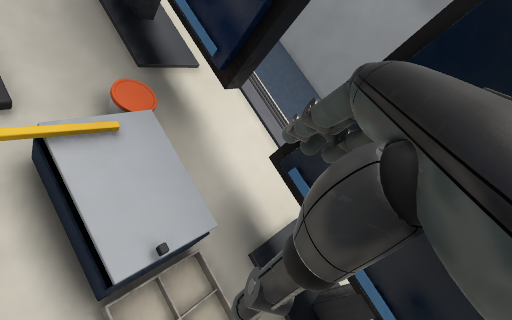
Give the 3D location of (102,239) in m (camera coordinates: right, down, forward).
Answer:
(-0.187, 0.097, 0.340)

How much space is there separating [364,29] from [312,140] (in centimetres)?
280.2

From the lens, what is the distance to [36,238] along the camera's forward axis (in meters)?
0.380

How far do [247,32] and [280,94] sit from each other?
2.086 meters

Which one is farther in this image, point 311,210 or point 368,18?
point 368,18

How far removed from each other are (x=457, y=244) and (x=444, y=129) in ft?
0.096

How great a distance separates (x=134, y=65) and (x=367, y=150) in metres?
0.680

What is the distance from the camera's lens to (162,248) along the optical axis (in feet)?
1.169

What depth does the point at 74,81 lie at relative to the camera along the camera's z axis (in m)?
0.537

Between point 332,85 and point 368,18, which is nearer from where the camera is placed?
point 368,18

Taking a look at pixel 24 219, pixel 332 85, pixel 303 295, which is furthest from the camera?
pixel 332 85

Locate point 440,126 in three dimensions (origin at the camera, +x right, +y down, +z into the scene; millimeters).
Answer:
(49, -9, 74)

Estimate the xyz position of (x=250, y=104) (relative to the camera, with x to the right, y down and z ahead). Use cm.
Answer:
(-1.7, -16.7, 83.8)

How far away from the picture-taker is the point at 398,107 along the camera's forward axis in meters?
0.091

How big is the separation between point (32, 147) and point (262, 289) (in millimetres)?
432

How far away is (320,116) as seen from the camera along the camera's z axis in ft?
0.566

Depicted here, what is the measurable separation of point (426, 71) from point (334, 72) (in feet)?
9.778

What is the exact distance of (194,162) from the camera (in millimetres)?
606

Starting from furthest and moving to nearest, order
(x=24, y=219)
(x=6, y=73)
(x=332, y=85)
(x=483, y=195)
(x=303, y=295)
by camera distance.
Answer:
(x=332, y=85)
(x=303, y=295)
(x=6, y=73)
(x=24, y=219)
(x=483, y=195)

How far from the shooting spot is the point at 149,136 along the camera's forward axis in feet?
1.496

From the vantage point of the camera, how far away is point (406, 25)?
2.369 meters

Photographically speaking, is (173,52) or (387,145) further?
(173,52)

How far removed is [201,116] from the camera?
69.2 cm
